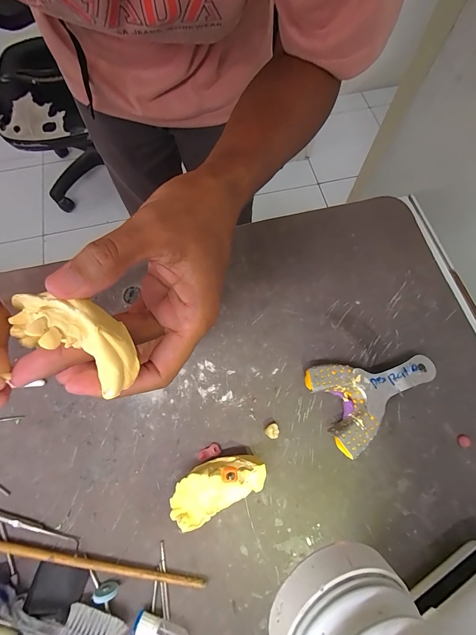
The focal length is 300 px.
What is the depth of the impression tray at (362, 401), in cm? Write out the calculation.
Endpoints: (427, 357), (338, 448)
Physical span ≈ 10.3 cm
Span in the image = √((427 − 338)² + (448 − 357)²) = 127 px
Depth = focal length × physical span / span in the image = 300 × 10.3 / 127 = 24.3 cm
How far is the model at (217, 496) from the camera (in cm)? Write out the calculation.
Endpoints: (170, 517), (262, 462)
Physical span ≈ 7.7 cm
Span in the image = √((262 − 170)² + (517 − 462)²) = 107 px
Depth = focal length × physical span / span in the image = 300 × 7.7 / 107 = 21.6 cm
